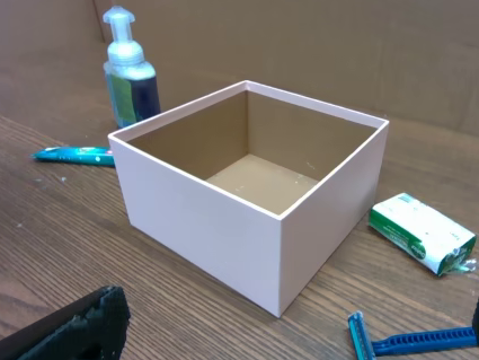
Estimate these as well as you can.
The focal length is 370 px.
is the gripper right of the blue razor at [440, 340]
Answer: No.
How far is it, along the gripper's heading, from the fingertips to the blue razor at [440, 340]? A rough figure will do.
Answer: 12 cm.
